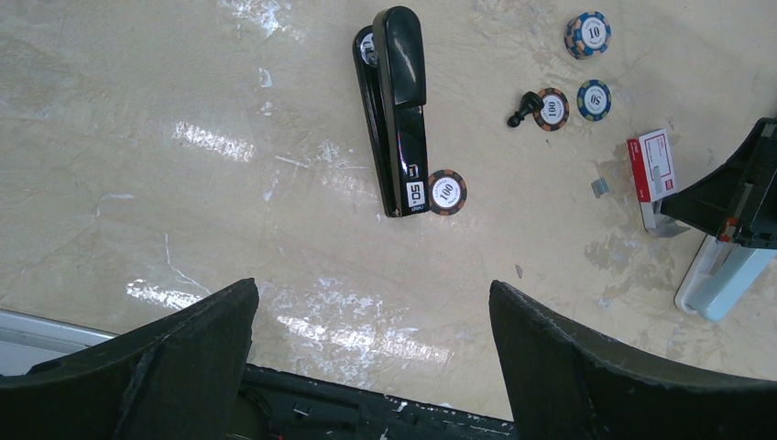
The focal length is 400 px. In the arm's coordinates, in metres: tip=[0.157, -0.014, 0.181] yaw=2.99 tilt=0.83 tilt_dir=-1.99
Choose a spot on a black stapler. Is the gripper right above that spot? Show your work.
Black stapler: at (387, 43)
Going straight down, the gripper lands at: (321, 243)
Gap right in the picture ≈ 0.034 m
Gap up in the picture ≈ 0.136 m
Picture right, in the arm's axes = (cos(yaw), sin(yaw)) = (cos(2.99), sin(2.99)) = (-0.989, 0.151)
Picture up, in the arm's axes = (-sin(yaw), cos(yaw)) = (-0.151, -0.989)
Move = gap right × picture right + gap up × picture up = 0.034 × (-0.989, 0.151) + 0.136 × (-0.151, -0.989) = (-0.054, -0.129) m
Target = tip + move = (0.157, -0.014) + (-0.054, -0.129) = (0.103, -0.143) m
Distance to move = √((-0.054)² + (-0.129)²) = 0.140 m
Lined up (within 0.02 m)? 0.140 ≥ 0.02, so no
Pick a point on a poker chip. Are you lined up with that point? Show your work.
Poker chip: at (446, 182)
Going straight down, the gripper lands at: (321, 243)
Gap right in the picture ≈ 0.107 m
Gap up in the picture ≈ 0.051 m
Picture right, in the arm's axes = (cos(yaw), sin(yaw)) = (cos(2.99), sin(2.99)) = (-0.989, 0.151)
Picture up, in the arm's axes = (-sin(yaw), cos(yaw)) = (-0.151, -0.989)
Move = gap right × picture right + gap up × picture up = 0.107 × (-0.989, 0.151) + 0.051 × (-0.151, -0.989) = (-0.114, -0.034) m
Target = tip + move = (0.157, -0.014) + (-0.114, -0.034) = (0.043, -0.048) m
Distance to move = √((-0.114)² + (-0.034)²) = 0.119 m
Lined up (within 0.02 m)? 0.119 ≥ 0.02, so no
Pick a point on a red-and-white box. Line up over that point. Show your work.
Red-and-white box: at (651, 164)
Going straight down, the gripper lands at: (321, 243)
Gap right in the picture ≈ 0.327 m
Gap up in the picture ≈ 0.074 m
Picture right, in the arm's axes = (cos(yaw), sin(yaw)) = (cos(2.99), sin(2.99)) = (-0.989, 0.151)
Picture up, in the arm's axes = (-sin(yaw), cos(yaw)) = (-0.151, -0.989)
Move = gap right × picture right + gap up × picture up = 0.327 × (-0.989, 0.151) + 0.074 × (-0.151, -0.989) = (-0.335, -0.024) m
Target = tip + move = (0.157, -0.014) + (-0.335, -0.024) = (-0.178, -0.038) m
Distance to move = √((-0.335)² + (-0.024)²) = 0.336 m
Lined up already (within 0.02 m)? 0.336 ≥ 0.02, so no
